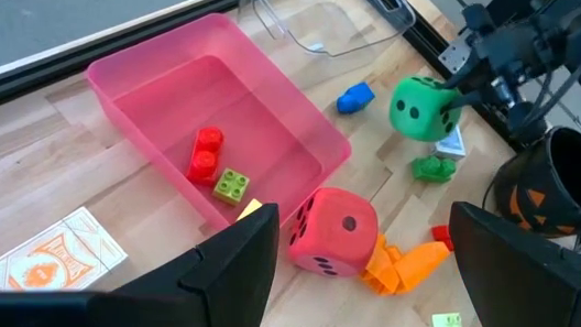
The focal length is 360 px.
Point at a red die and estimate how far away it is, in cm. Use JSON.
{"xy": [336, 228], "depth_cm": 38.3}
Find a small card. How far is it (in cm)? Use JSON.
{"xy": [69, 255], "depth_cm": 32.1}
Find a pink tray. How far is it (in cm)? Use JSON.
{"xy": [194, 79], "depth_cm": 47.5}
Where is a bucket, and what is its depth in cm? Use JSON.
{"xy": [558, 191], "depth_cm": 51.5}
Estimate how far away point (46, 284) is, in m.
0.305
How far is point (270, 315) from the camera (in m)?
0.390
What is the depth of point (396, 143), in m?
0.589
